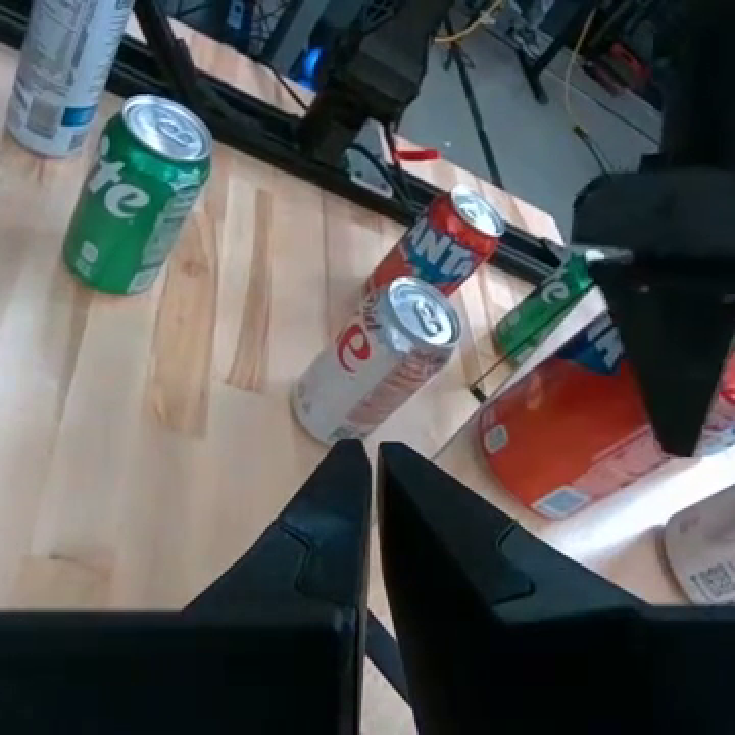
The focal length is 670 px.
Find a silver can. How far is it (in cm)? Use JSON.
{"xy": [393, 348], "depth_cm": 39.5}
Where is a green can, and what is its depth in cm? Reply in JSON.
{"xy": [148, 176], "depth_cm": 37.3}
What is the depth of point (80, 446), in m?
0.374
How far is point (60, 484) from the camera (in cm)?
35.5
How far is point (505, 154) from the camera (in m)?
3.486
